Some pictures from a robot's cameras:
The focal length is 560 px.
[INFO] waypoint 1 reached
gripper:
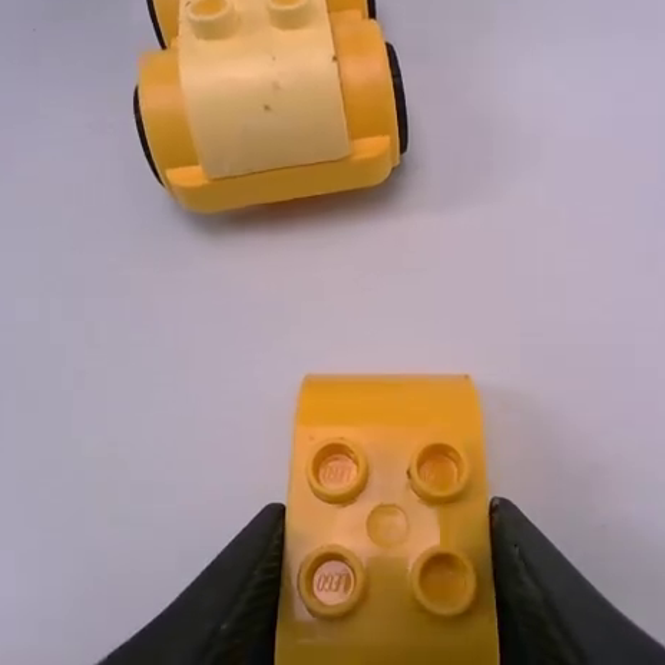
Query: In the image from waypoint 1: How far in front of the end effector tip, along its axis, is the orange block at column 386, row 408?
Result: 0.007 metres
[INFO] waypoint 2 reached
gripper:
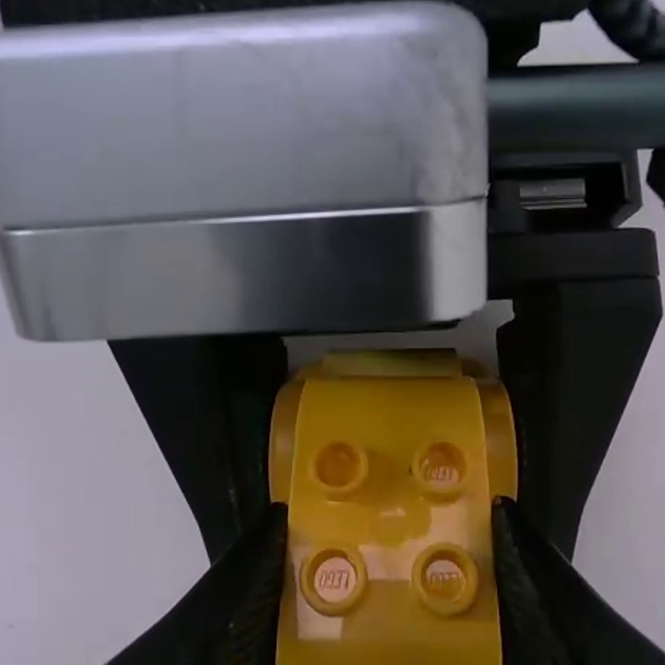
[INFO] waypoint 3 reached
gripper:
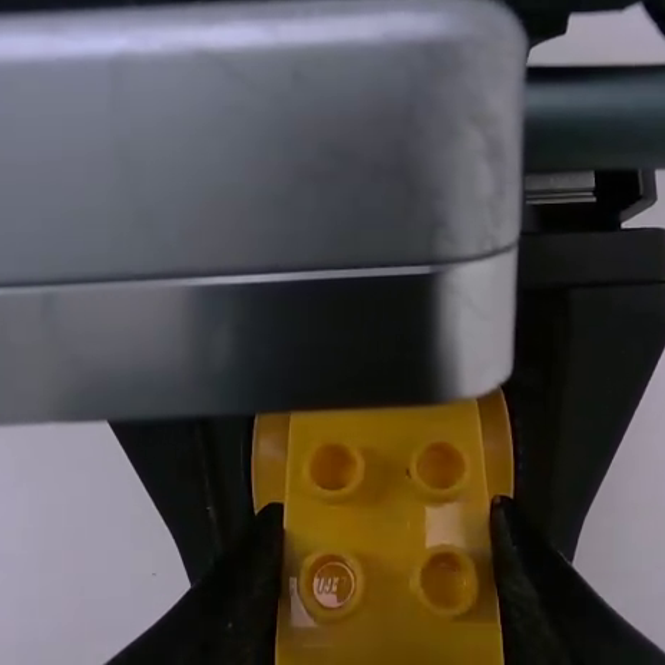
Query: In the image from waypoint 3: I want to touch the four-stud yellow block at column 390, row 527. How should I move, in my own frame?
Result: 0.000 metres to the right, 0.008 metres up and 0.007 metres back
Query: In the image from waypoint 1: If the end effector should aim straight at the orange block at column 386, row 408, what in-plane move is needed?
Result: 0.000 metres to the left and 0.021 metres up
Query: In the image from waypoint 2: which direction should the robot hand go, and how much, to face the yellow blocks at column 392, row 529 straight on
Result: 0.001 metres to the right and 0.009 metres up
